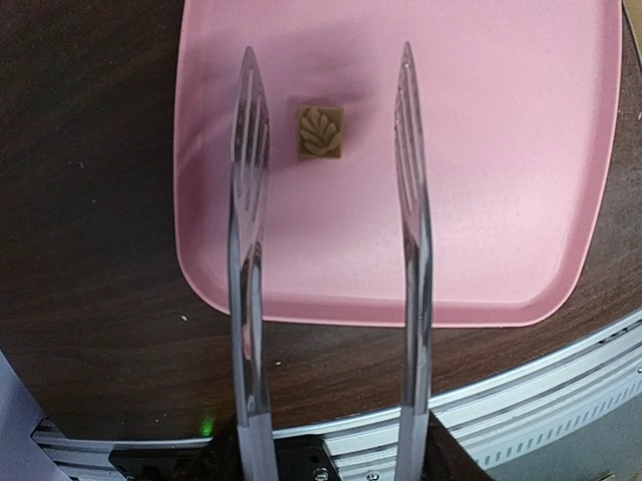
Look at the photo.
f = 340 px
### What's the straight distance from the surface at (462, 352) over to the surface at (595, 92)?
17.6 centimeters.

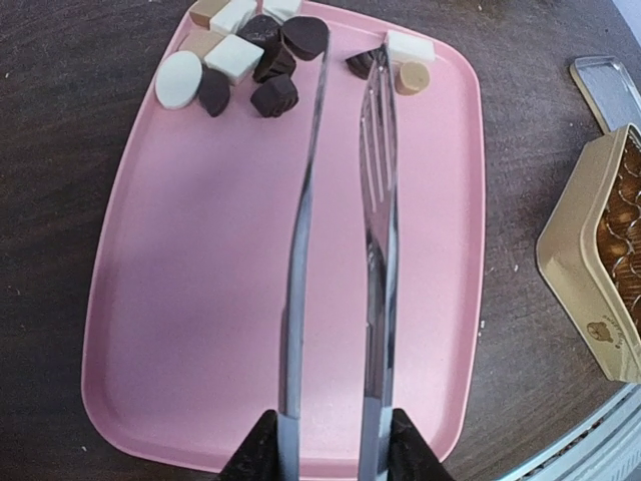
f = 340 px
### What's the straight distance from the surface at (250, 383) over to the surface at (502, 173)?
22.4 centimeters.

